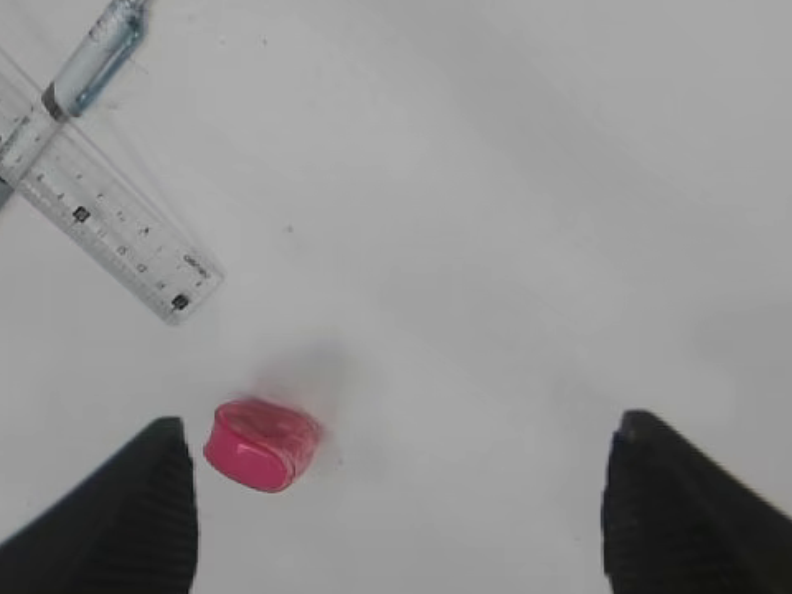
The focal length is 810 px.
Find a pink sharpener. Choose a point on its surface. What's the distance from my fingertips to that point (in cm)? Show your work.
Where the fingertips would meet: at (394, 437), depth ≈ 12.1 cm
Pink sharpener: at (261, 443), depth ≈ 29.6 cm
Ahead = object depth - fingertip depth = 29.6 - 12.1 = 17.5 cm
Right of the fingertips ≈ -5.0 cm
Down from the fingertips ≈ 3.9 cm
Total distance = √(ahead² + right² + down²) = √(17.5² + (-5.0)² + 3.9²) = 18.6 cm
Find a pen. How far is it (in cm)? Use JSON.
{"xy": [119, 30], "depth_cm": 30.0}
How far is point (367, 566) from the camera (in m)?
0.337
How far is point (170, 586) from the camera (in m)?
0.107
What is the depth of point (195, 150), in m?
0.314
